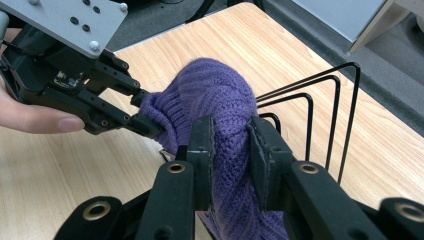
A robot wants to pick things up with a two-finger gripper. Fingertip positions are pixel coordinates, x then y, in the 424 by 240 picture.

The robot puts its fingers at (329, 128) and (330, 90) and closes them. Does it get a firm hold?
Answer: Yes

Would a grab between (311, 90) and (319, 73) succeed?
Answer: No

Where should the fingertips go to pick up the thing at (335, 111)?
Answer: [[322, 85], [331, 131]]

